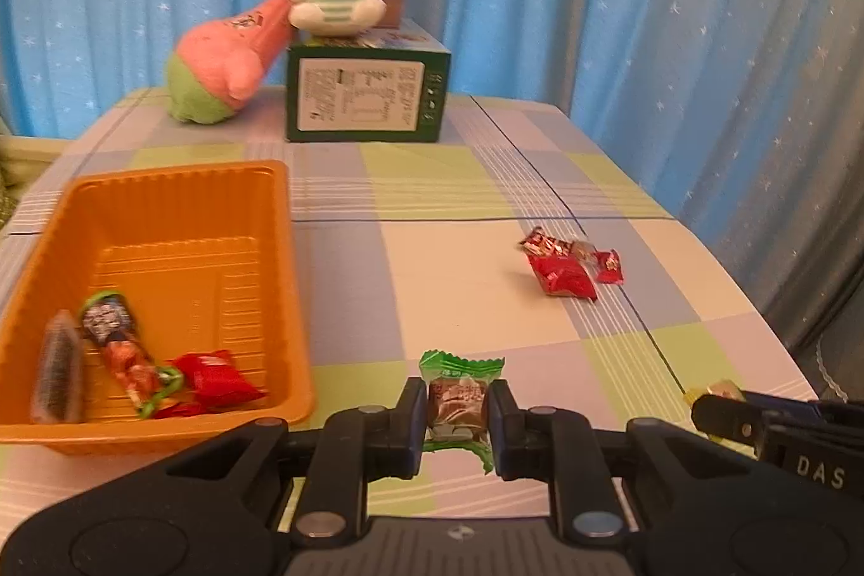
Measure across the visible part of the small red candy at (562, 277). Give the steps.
Physical size ≈ 3.4 cm
Edge pixels: (561, 295), (565, 256)
Apparent size = √((565 - 561)² + (295 - 256)²) = 39 px
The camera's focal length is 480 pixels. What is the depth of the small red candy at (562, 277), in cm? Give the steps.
Distance from the camera = focal length × physical size / apparent size = 480 × 3.4 / 39 = 41.8 cm
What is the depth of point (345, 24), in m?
0.505
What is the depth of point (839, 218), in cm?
99.8
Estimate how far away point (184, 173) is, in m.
0.356
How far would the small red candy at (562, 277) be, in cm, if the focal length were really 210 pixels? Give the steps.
Distance from the camera = focal length × physical size / apparent size = 210 × 3.4 / 39 = 18.3 cm
